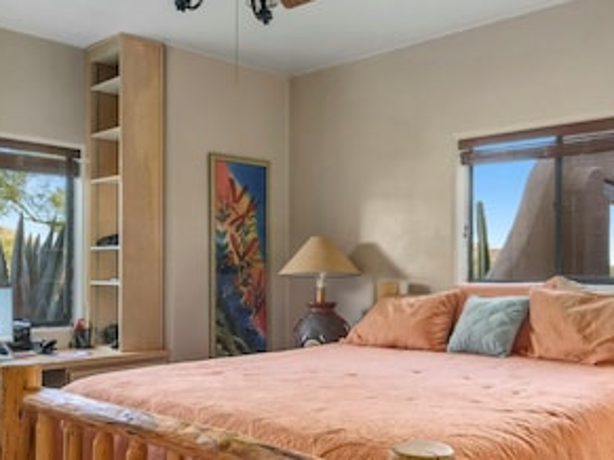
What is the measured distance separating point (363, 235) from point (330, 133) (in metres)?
0.77

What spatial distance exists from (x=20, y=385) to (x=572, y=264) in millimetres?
2524

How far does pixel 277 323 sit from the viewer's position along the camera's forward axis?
469 cm

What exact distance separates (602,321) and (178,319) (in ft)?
8.45

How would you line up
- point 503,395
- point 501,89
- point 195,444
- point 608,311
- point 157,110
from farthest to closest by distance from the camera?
point 157,110 → point 501,89 → point 608,311 → point 503,395 → point 195,444

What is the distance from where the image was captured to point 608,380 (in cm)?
215

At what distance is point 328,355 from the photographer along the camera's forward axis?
3010 mm

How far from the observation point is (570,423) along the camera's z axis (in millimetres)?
1703

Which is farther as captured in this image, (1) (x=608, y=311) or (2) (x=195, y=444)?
(1) (x=608, y=311)

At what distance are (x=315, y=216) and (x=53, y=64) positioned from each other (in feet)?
6.09

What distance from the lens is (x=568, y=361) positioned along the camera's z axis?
8.44 feet

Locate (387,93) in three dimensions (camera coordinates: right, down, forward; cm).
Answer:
(52, -86, 415)

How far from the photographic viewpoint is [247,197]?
4.57 m

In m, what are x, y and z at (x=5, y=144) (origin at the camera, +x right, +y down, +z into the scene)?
(-1.72, -0.49, 4.08)

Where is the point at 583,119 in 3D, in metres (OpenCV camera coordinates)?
(1.40, -0.56, 3.16)

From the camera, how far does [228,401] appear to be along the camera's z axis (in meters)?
1.93

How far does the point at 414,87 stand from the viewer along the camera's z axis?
13.1 ft

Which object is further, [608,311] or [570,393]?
[608,311]

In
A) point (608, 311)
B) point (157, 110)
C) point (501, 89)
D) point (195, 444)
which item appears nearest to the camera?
point (195, 444)

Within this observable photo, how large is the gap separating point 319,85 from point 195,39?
0.93 metres

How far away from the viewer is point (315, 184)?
15.2 feet

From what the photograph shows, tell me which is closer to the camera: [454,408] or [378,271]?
[454,408]

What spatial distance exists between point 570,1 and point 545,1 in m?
0.13
